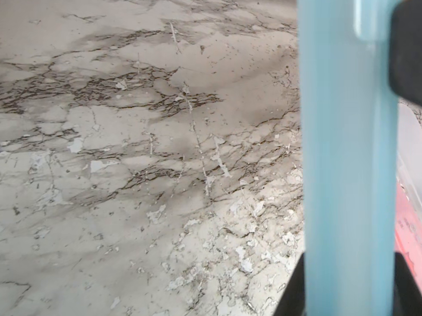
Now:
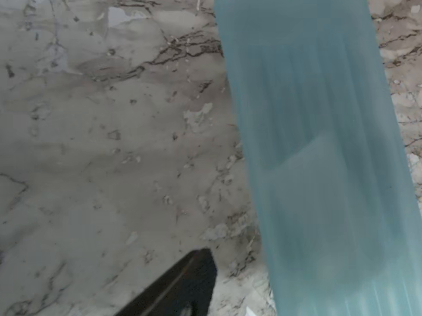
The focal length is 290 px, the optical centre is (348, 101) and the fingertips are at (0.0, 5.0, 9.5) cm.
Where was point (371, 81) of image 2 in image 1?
[260, 176]
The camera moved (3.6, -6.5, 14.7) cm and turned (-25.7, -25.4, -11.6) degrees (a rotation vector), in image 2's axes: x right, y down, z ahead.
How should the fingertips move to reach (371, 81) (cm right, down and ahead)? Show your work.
Same point in image 1: (260, 176)
Lens distortion: small, but non-square pixels can throw off triangulation
Estimated depth ~ 16.6 cm
Right of the camera = (x - centre x) * depth / focal length = (371 - 348) * 16.6 / 290 = 1.3 cm
Down from the camera = (y - centre y) * depth / focal length = (81 - 101) * 16.6 / 290 = -1.1 cm
From the fingertips = (right, down, depth) - fingertips = (1.3, -1.1, 16.6) - (0.0, 5.0, 9.5) = (1.3, -6.1, 7.1) cm
Would the fingertips close on that exact spot? no
